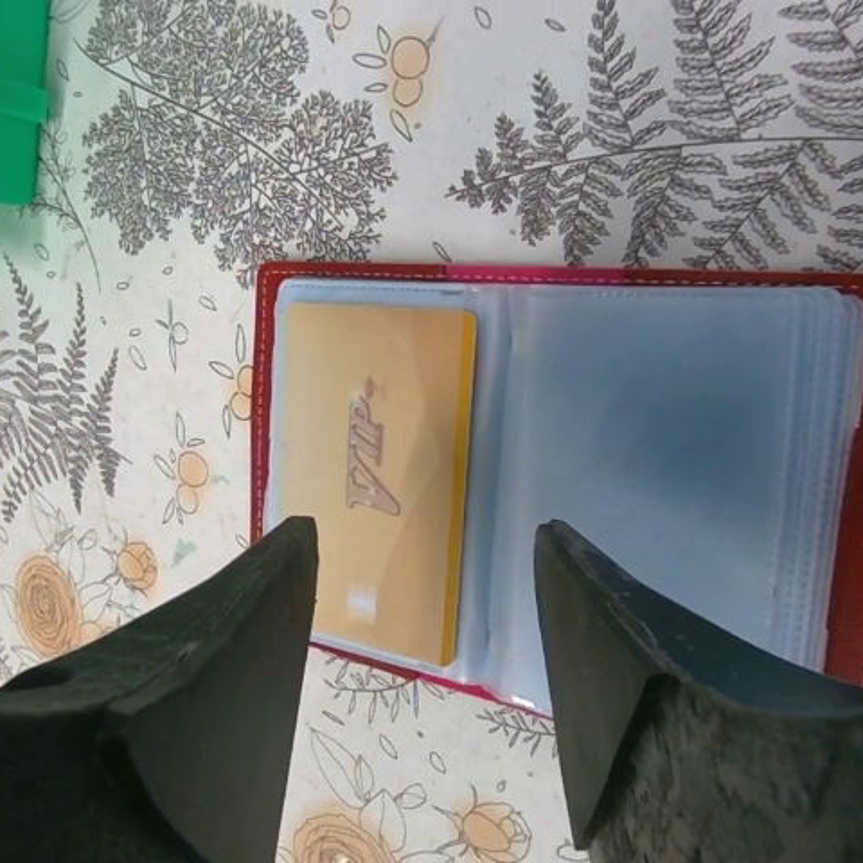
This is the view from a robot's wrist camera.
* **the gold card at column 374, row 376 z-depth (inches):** 7.5
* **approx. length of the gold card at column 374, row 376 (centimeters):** 8.6
